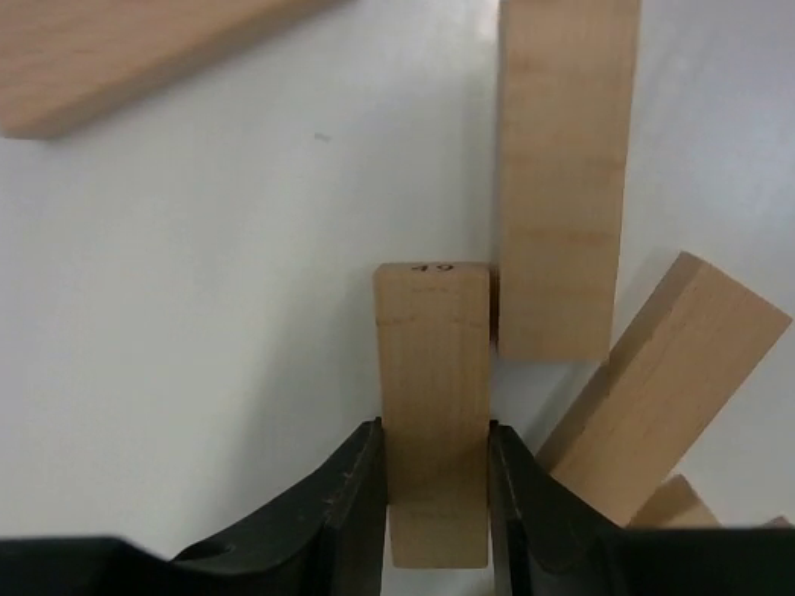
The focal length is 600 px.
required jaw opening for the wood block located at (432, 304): 1.0 inches
